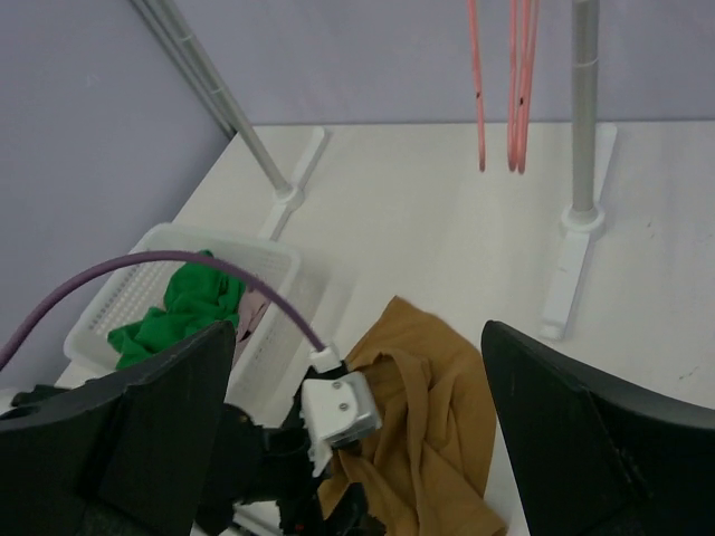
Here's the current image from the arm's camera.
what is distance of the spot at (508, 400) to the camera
12.5 cm

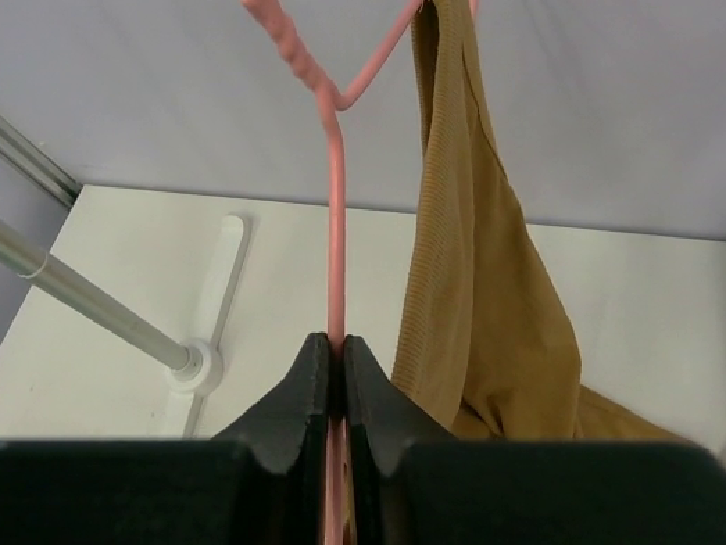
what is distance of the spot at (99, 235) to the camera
70.1 cm

